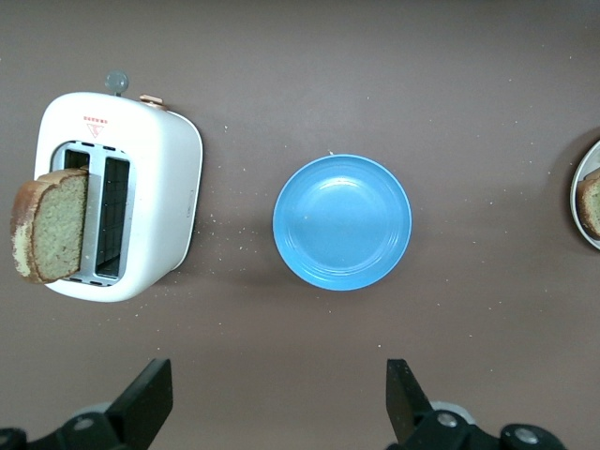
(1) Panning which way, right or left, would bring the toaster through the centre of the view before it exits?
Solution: Left
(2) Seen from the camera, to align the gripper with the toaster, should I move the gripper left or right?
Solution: Left
